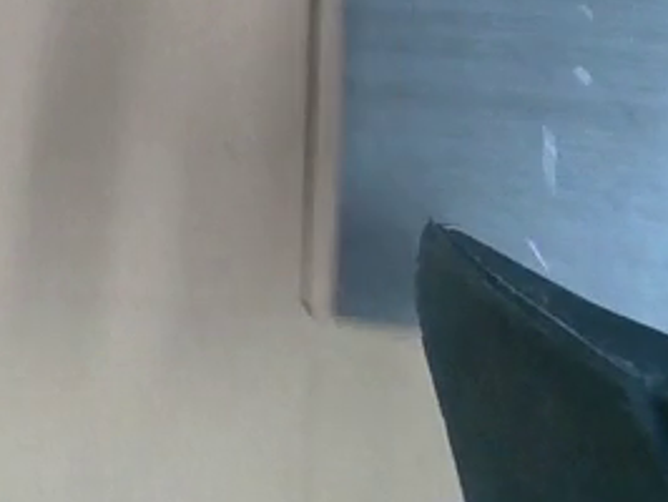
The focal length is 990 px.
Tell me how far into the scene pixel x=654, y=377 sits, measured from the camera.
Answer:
Roughly 0.096m
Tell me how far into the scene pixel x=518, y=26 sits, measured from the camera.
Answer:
Roughly 0.283m
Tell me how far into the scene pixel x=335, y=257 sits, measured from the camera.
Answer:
Roughly 0.296m
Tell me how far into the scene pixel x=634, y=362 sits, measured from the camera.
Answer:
Roughly 0.099m
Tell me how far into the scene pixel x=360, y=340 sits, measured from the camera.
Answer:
Roughly 0.236m
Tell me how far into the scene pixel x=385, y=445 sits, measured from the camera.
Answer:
Roughly 0.241m
